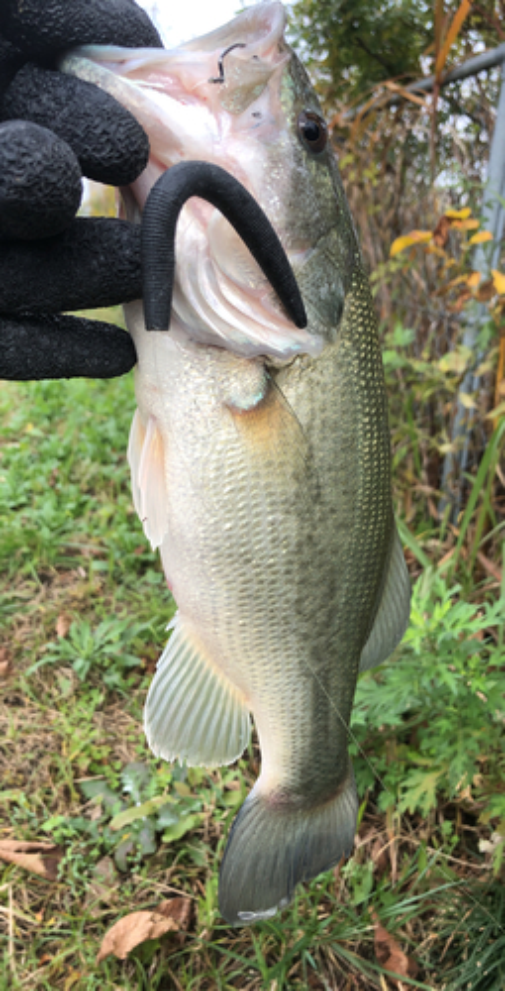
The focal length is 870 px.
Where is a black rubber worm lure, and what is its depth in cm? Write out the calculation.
Pixel: (232, 213)
Endpoints: (145, 211), (296, 280)
Size in pixels = sqrt((296 - 145)**2 + (280 - 211)**2) = 166 px
Real size ~ 4.0 cm
Depth = focal length * real size / size in pixels = 870 * 4.0 / 166 = 21.0 cm
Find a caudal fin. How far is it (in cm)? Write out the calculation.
Pixel: (282, 851)
Endpoints: (220, 900), (355, 791)
Size in pixels = sqrt((355 - 220)**2 + (900 - 791)**2) = 174 px
Real size ~ 5.8 cm
Depth = focal length * real size / size in pixels = 870 * 5.8 / 174 = 29.0 cm
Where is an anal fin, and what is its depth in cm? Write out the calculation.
Pixel: (195, 706)
Endpoints: (171, 623), (212, 766)
Size in pixels = sqrt((212 - 171)**2 + (766 - 623)**2) = 149 px
Real size ~ 4.8 cm
Depth = focal length * real size / size in pixels = 870 * 4.8 / 149 = 28.0 cm
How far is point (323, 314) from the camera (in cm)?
24.7
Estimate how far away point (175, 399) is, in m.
0.246
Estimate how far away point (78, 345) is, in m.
0.245
